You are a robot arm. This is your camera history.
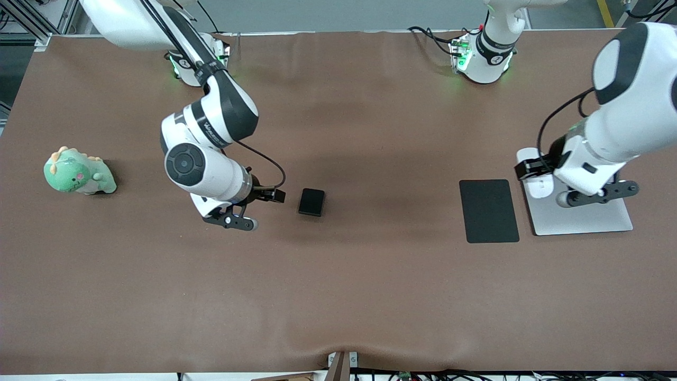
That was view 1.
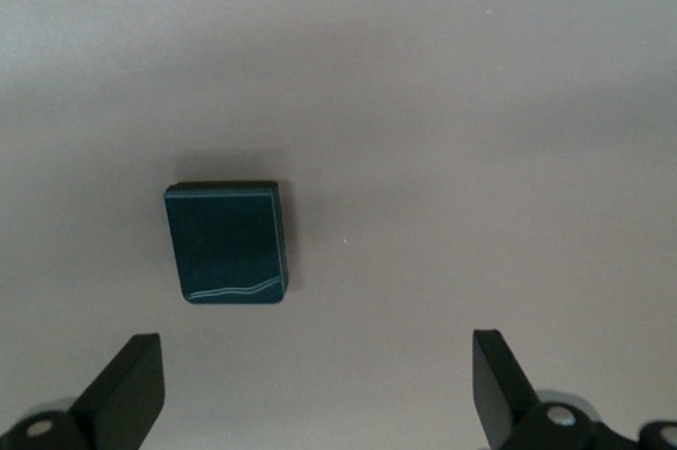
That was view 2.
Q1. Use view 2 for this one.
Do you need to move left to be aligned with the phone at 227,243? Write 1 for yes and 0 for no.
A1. 1

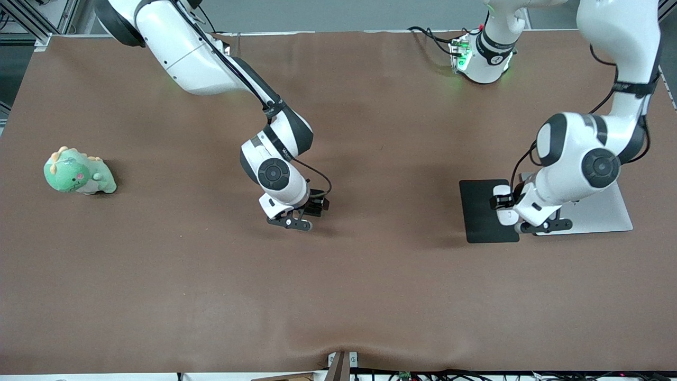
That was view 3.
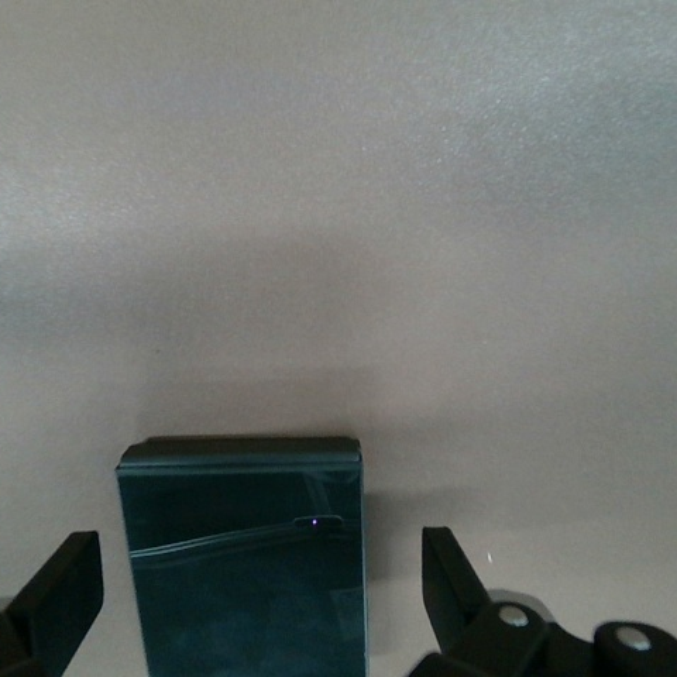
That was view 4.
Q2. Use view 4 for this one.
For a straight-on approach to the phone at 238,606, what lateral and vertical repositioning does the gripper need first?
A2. The offset is 7 millimetres to the left and 19 millimetres down.

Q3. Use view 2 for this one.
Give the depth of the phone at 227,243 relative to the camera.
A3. Close to 336 millimetres.

